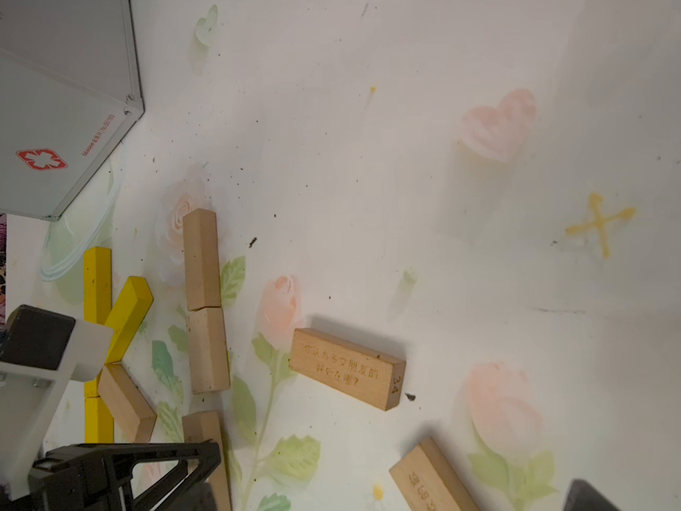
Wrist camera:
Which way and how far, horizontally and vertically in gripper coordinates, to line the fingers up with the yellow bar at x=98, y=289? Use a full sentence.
The gripper should go 31.5 centimetres to the left and 8.1 centimetres down.
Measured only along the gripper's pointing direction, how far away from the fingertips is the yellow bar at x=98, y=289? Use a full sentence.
Moving straight along its axis, the tool tip reaches the level of the yellow bar at x=98, y=289 after 27.9 centimetres.
